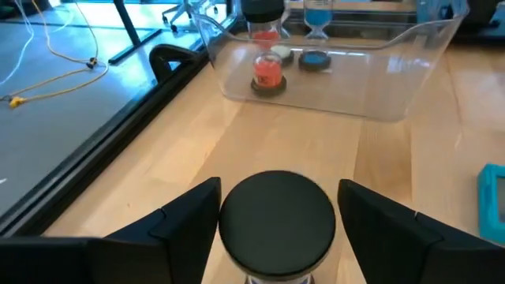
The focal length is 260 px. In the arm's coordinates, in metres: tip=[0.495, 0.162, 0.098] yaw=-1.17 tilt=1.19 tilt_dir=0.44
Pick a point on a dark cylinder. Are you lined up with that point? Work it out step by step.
Dark cylinder: pixel (276, 214)
Spot straight below the gripper: (278, 189)
Error right in the image: about -0.002 m
Error up in the image: about -0.013 m
Image right, in the arm's axes = (cos(yaw), sin(yaw)) = (cos(-1.17), sin(-1.17)) = (0.390, -0.921)
Image up, in the arm's axes = (-sin(yaw), cos(yaw)) = (0.921, 0.390)
Move = error right * image right + error up * image up = -0.002 * (0.390, -0.921) + (-0.013) * (0.921, 0.390) = (-0.013, -0.003) m
Goal = tip + move = (0.495, 0.162) + (-0.013, -0.003) = (0.482, 0.159) m
Distance to move = sqrt((-0.013)^2 + (-0.003)^2) = 0.013 m
Lined up (within 0.02 m)? 0.013 < 0.02, so yes
